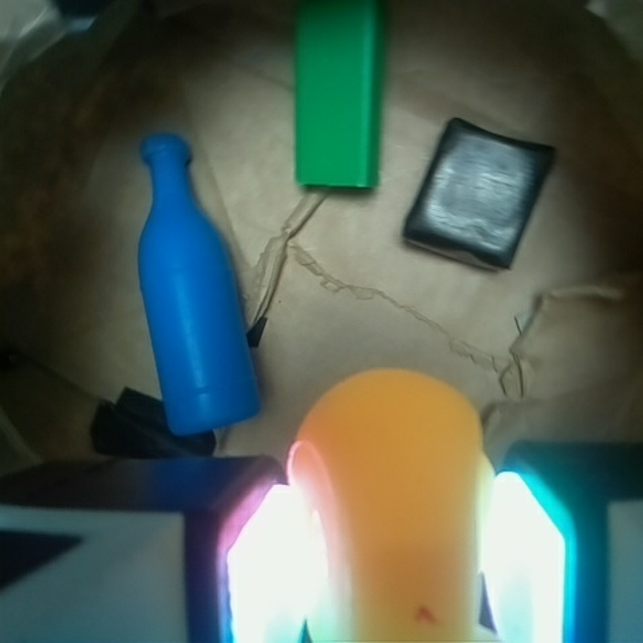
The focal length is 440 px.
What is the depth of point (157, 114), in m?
0.173
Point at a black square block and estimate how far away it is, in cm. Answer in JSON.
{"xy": [480, 192], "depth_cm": 15.4}
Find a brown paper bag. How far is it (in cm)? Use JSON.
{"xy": [411, 302], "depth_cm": 18.3}
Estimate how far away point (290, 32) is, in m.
0.164
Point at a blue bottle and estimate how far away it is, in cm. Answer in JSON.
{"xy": [190, 302], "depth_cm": 15.1}
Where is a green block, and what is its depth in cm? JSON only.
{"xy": [334, 86], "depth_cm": 14.8}
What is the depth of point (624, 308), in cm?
17.6
